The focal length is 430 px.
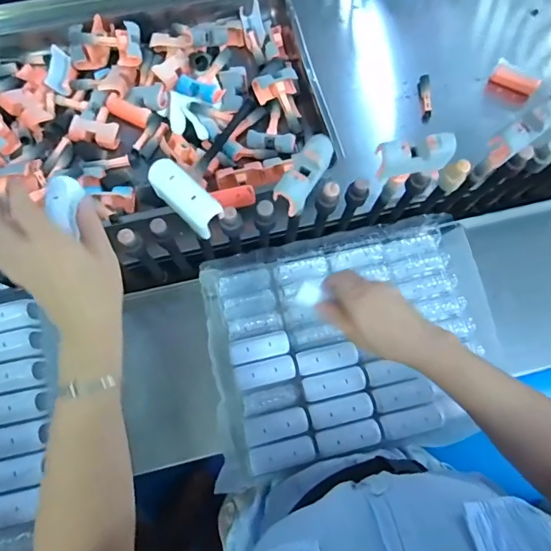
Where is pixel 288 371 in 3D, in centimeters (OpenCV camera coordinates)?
(1.5, 11.7, 52.3)

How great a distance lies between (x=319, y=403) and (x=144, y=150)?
470 mm

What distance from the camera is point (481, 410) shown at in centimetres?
38.6

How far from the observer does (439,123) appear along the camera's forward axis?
3.873ft

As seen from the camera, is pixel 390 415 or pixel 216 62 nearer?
pixel 390 415

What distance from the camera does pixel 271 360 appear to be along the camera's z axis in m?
0.53

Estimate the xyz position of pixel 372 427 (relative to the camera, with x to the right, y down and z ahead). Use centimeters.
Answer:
(11.4, 17.8, 50.3)

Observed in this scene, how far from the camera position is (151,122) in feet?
2.27

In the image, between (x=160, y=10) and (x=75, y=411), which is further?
(x=160, y=10)

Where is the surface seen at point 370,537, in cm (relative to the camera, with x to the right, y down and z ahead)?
(6.0, 16.5, 27.1)

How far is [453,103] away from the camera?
1.13 m

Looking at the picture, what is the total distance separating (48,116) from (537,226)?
0.84 meters

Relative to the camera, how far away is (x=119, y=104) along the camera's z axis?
27.41 inches

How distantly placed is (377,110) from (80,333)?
1063 mm

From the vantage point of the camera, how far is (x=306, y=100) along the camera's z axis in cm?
71.7

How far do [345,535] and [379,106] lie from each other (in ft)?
3.69

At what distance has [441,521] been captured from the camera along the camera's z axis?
26.8 centimetres

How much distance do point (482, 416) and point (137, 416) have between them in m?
0.44

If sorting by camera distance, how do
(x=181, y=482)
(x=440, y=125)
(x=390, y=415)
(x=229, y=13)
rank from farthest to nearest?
(x=440, y=125)
(x=181, y=482)
(x=229, y=13)
(x=390, y=415)

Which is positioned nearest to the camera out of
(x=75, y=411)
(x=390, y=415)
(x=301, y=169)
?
(x=75, y=411)

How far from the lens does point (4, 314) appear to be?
45.0 centimetres

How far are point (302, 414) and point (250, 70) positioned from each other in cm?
60.7
